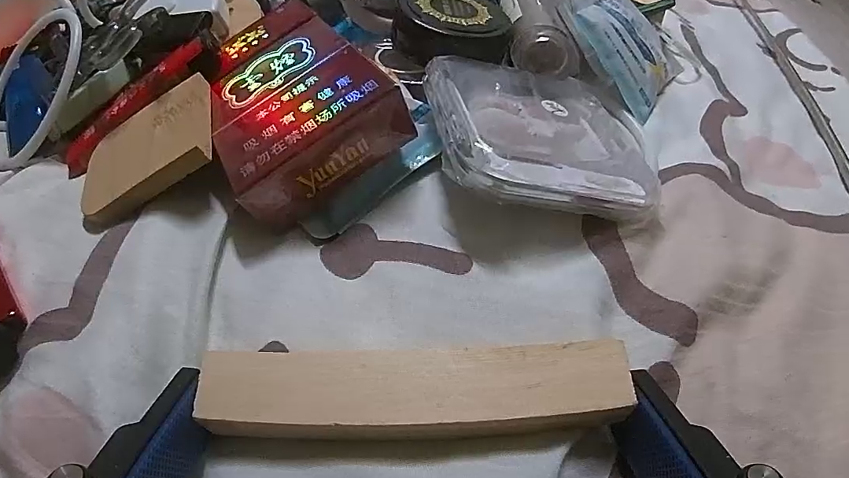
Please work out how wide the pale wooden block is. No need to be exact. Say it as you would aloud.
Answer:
Nineteen millimetres.
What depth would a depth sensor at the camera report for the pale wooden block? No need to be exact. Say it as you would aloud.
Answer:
Ninety-eight millimetres.
